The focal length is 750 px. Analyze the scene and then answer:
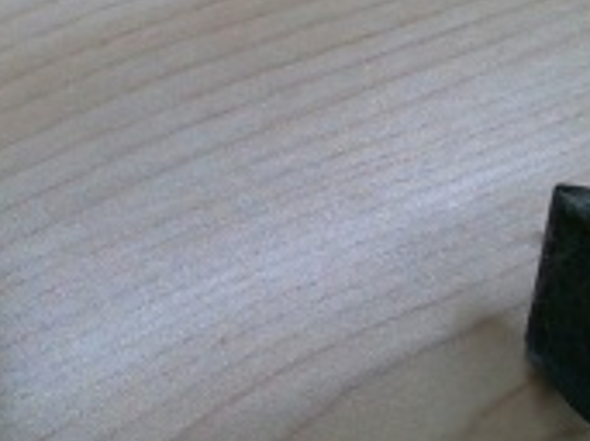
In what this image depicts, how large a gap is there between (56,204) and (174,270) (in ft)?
0.071

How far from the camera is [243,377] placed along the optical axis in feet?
0.353

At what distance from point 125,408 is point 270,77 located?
6.2 centimetres

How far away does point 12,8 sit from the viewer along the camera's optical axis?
129 millimetres

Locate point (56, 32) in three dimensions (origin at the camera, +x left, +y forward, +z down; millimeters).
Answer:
(42, 129, -34)

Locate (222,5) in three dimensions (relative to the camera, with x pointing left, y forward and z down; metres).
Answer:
(0.014, 0.136, -0.039)

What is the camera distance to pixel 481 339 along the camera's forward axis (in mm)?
116

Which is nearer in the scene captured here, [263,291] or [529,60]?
[263,291]

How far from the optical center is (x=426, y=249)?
12.1 centimetres

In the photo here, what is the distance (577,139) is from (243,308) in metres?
0.064

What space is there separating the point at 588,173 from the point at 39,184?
89 millimetres

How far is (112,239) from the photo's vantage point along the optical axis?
0.372 ft

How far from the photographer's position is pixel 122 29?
0.429 ft

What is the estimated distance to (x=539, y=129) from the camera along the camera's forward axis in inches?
5.29

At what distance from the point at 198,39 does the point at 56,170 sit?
0.117 feet

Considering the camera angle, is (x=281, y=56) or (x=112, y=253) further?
(x=281, y=56)

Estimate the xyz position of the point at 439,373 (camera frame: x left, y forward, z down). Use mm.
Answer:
(-20, 113, 22)

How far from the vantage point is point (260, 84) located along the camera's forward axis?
130mm

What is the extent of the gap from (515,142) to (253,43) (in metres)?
0.047

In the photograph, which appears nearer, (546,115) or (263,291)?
(263,291)

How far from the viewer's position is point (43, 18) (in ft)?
0.424
